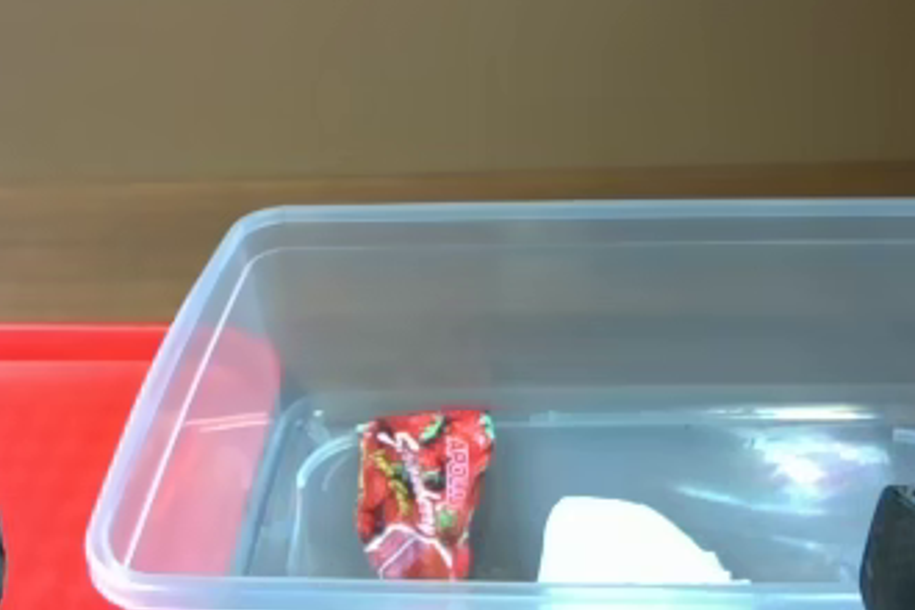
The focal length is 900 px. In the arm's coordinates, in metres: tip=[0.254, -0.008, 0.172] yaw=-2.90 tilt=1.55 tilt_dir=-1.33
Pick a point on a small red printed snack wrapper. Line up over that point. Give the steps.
Small red printed snack wrapper: pixel (425, 450)
Where the gripper would land: below the image
Gap right in the image ≈ -0.007 m
Gap up in the image ≈ 0.205 m
Image right, in the arm's axes = (cos(yaw), sin(yaw)) = (cos(-2.90), sin(-2.90)) = (-0.971, -0.239)
Image up, in the arm's axes = (-sin(yaw), cos(yaw)) = (0.239, -0.971)
Move = gap right × image right + gap up × image up = -0.007 × (-0.971, -0.239) + 0.205 × (0.239, -0.971) = (0.056, -0.197) m
New position = tip + move = (0.254, -0.008) + (0.056, -0.197) = (0.310, -0.205) m
Distance to move = √(0.056² + (-0.197)²) = 0.205 m
Lined up already (within 0.02 m)? 0.205 ≥ 0.02, so no
